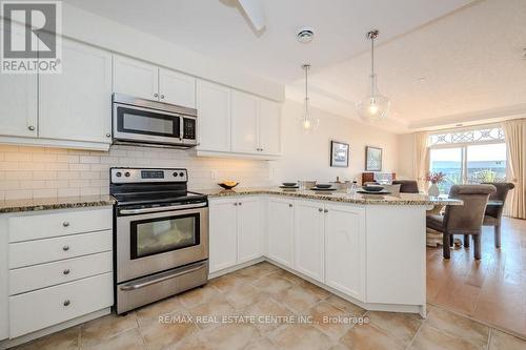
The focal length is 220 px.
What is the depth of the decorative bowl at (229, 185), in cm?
283.4
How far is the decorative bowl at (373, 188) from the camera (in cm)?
234.0
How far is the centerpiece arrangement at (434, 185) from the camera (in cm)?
233.4
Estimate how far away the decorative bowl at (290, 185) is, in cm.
326.6
